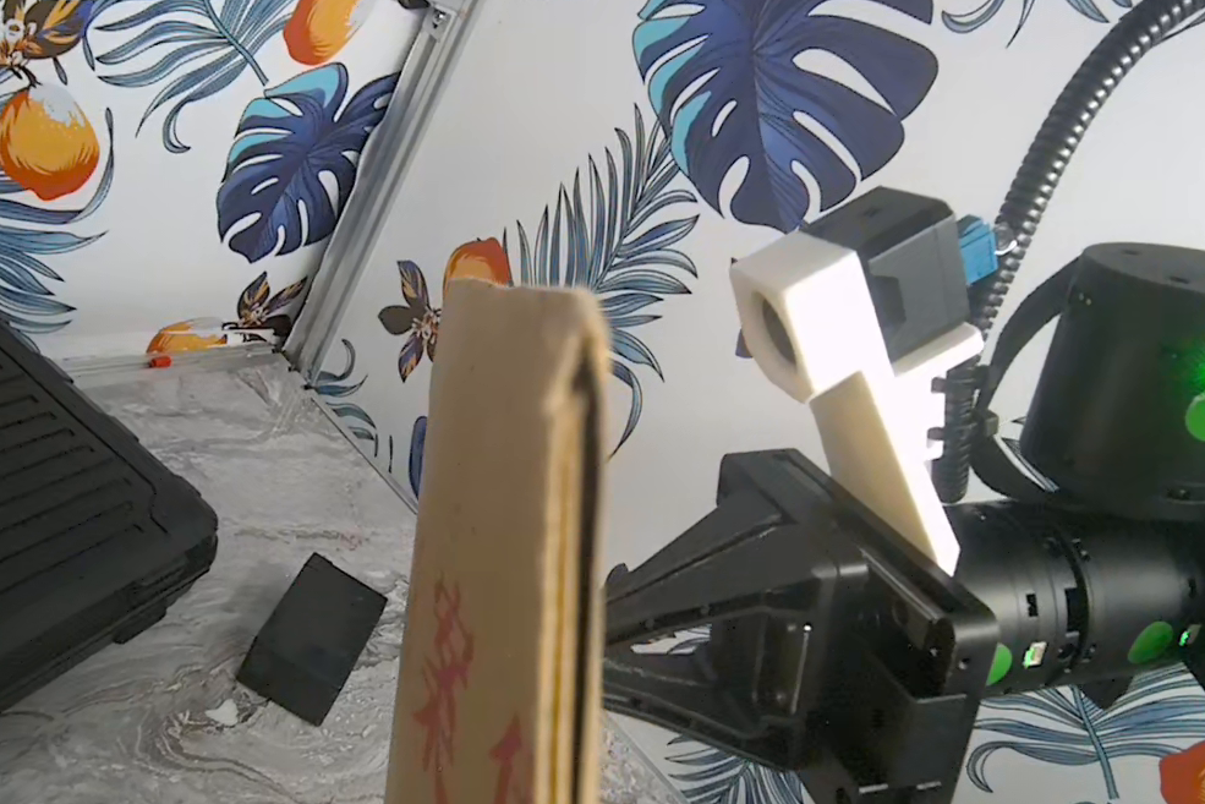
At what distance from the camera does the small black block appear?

62.0 centimeters.

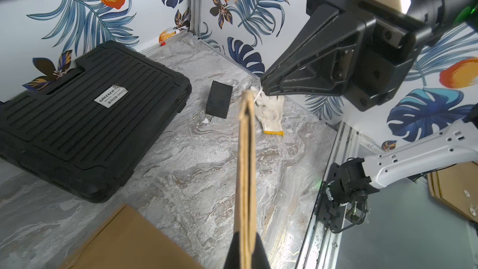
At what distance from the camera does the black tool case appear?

38.4 centimeters.

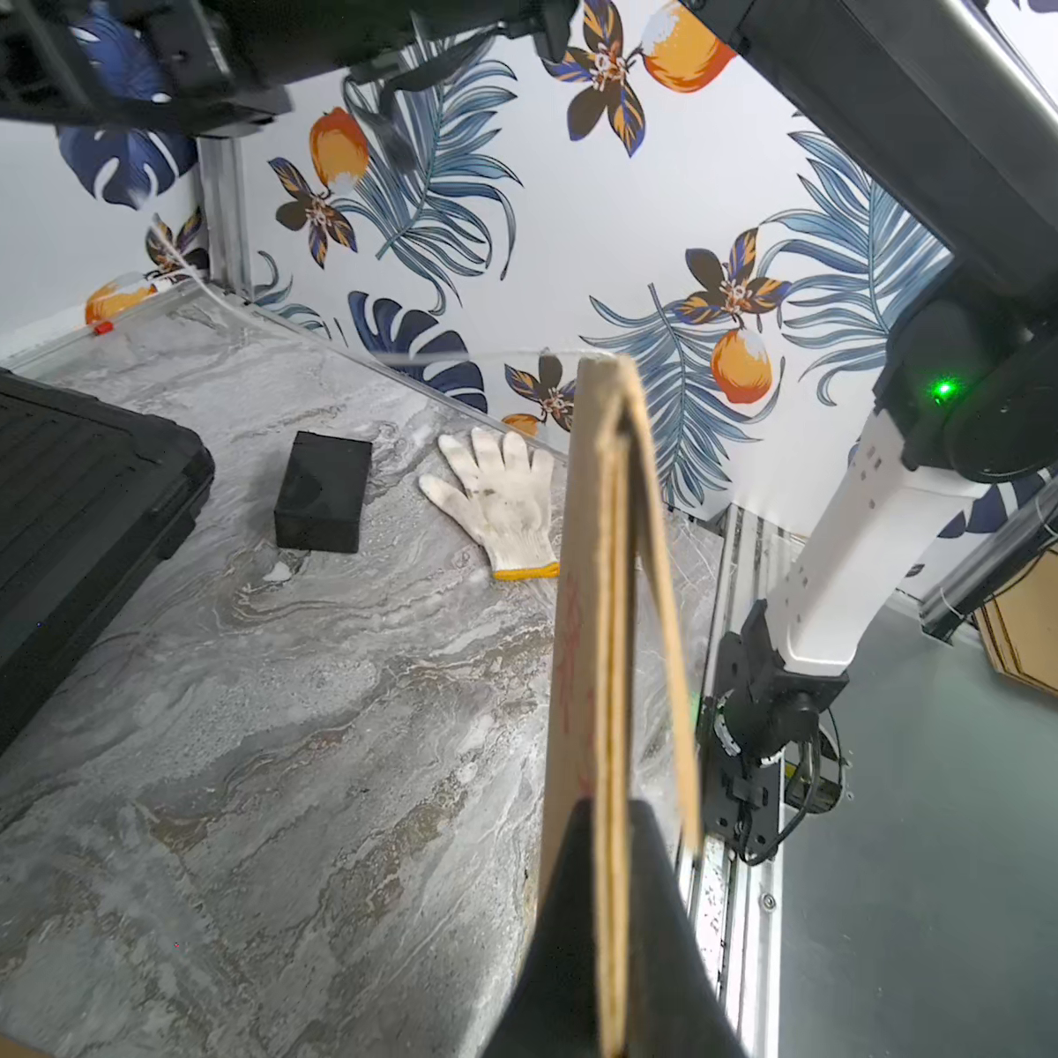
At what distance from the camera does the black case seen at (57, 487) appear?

41.8 centimeters.

